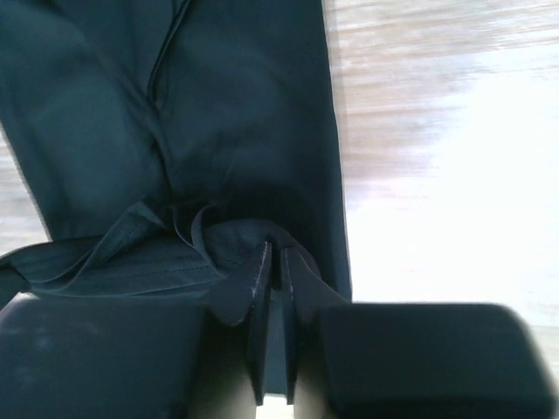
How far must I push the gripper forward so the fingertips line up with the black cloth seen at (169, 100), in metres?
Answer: 0.083 metres
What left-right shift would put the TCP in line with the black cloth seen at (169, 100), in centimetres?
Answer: left: 5.9 centimetres
